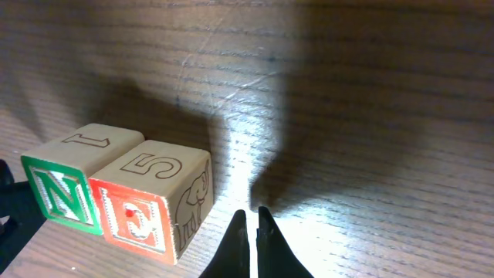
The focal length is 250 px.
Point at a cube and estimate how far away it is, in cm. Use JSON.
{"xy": [60, 163], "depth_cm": 8.3}
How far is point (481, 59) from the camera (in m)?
0.061
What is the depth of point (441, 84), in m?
0.066
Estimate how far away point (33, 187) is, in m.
0.091
